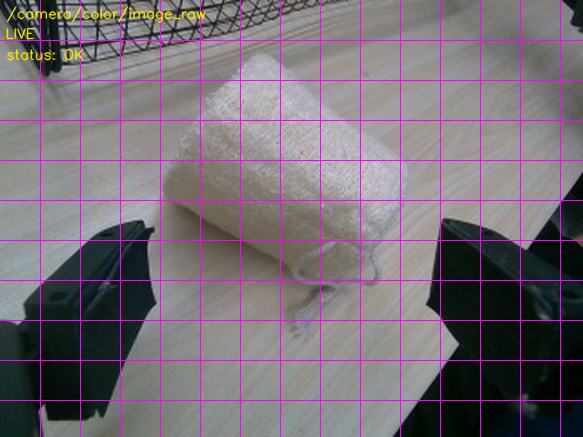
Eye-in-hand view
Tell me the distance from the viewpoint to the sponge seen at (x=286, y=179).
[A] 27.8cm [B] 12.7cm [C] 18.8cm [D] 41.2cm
B
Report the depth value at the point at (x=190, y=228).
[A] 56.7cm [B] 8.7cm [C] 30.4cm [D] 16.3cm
D
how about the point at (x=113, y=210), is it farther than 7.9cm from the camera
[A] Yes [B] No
A
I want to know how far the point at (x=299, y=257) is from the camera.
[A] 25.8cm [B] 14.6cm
B
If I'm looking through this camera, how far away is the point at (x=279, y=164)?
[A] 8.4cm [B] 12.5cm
B
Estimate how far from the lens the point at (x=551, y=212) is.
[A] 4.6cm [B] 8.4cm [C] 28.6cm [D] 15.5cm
C
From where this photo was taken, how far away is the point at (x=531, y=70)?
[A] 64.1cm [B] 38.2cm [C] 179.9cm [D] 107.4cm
B
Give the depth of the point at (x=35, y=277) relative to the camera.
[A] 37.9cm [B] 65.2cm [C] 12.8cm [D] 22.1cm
C
